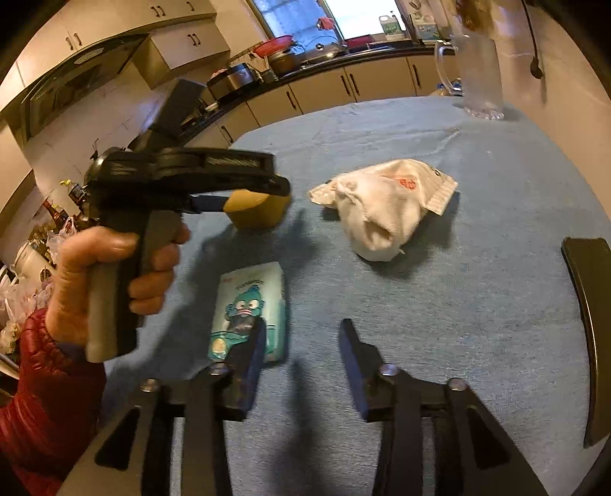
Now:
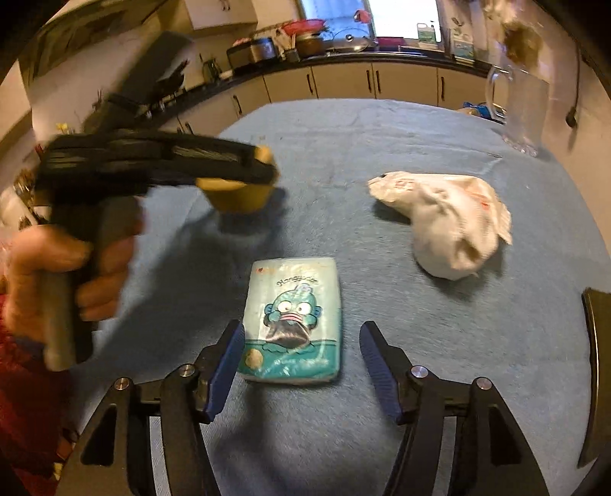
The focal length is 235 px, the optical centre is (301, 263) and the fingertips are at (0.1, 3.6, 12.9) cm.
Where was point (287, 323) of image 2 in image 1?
[241, 316]
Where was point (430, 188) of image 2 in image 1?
[343, 184]
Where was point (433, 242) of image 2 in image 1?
[353, 231]
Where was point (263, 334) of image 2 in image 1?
[225, 327]
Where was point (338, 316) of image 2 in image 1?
[280, 307]
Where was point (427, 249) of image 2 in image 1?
[352, 238]
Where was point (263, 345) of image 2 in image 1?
[224, 335]
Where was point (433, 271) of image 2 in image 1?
[366, 257]
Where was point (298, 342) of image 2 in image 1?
[248, 330]
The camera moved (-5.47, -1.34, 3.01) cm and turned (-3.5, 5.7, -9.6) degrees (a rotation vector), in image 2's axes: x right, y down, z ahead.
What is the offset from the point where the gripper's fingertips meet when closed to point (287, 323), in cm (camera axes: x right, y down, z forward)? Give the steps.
In image 1: (241, 316)
Lens distortion: small
With the camera's turn undone = (241, 316) rotated by (3.5, -5.7, 9.6) degrees = (209, 290)
Shift in x = 209 - 287 = -78 px
Pixels from centre = 209 - 301 = -92 px
Depth = (focal length · move right - pixels from centre · move ahead) / shift = (235 · (-5.47) - (-92) · 3.01) / (-78) = (-1285.45 - (-276.92)) / (-78) = -1008.53 / (-78) = 12.9 cm
Right of the camera = (x - centre x) · depth / focal length = (287 - 301) · 12.9 / 235 = -0.8 cm
Down from the camera = (y - centre y) · depth / focal length = (323 - 263) · 12.9 / 235 = 3.3 cm
From the fingertips = (right, down, depth) - fingertips = (-0.8, 3.3, 12.9) - (0.1, 3.6, 12.9) = (-0.9, -0.3, 0.0) cm
Is that point where the fingertips would close? yes
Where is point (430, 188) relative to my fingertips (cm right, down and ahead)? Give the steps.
In image 1: (343, 184)
Lens distortion: too large to triangulate
Depth ≈ 12.2 cm
Right of the camera ≈ 7.9 cm
Down from the camera ≈ -4.5 cm
From the fingertips = (right, down, depth) - fingertips = (7.9, -4.5, 12.2) - (0.1, 3.6, 12.9) = (7.8, -8.1, -0.7) cm
Is that point where the fingertips would close? no
